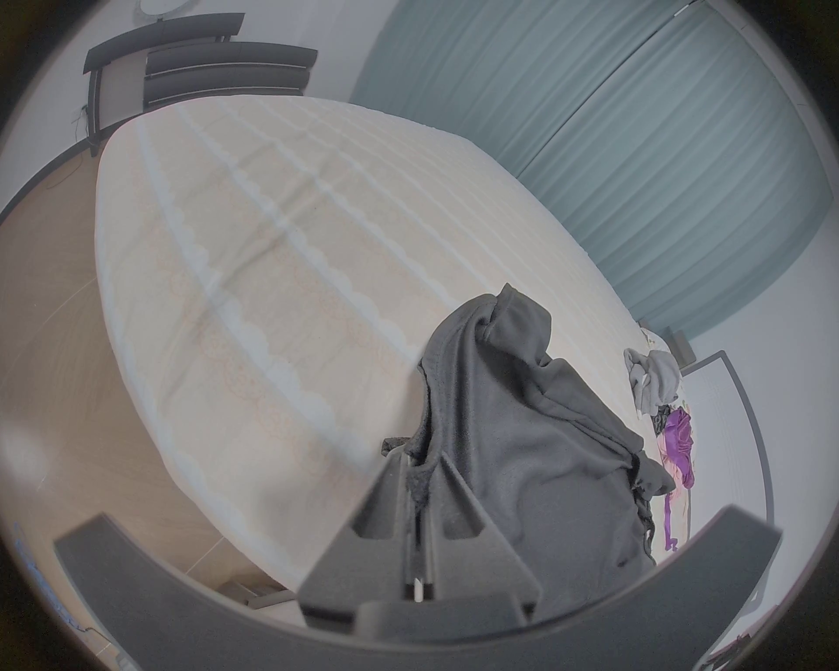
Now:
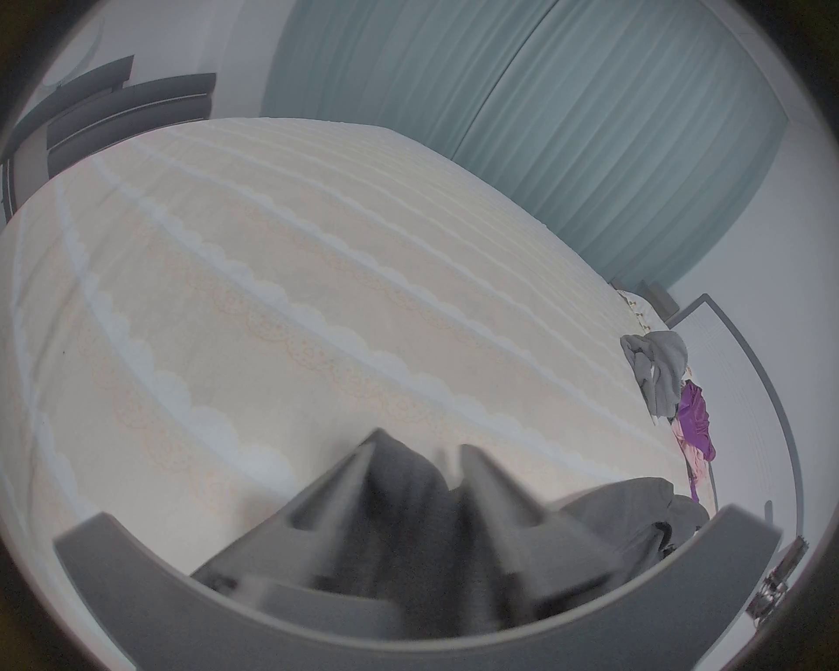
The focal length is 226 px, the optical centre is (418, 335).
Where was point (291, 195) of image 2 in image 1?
[428, 186]
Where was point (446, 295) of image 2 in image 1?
[507, 263]
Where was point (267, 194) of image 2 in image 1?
[415, 180]
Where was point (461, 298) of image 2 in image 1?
[515, 268]
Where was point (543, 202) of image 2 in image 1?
[590, 233]
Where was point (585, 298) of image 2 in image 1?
[601, 311]
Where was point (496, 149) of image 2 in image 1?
[558, 177]
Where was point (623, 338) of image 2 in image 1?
[626, 350]
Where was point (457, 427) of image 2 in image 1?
hidden
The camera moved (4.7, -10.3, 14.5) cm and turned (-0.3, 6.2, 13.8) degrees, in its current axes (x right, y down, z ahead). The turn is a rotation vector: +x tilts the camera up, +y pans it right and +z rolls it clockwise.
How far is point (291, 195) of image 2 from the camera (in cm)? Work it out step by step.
Match in image 1: (428, 186)
Lens distortion: too large to triangulate
Estimated depth: about 18.6 cm
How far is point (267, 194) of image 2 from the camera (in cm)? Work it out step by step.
Match in image 1: (415, 180)
Lens distortion: too large to triangulate
Estimated depth: about 17.2 cm
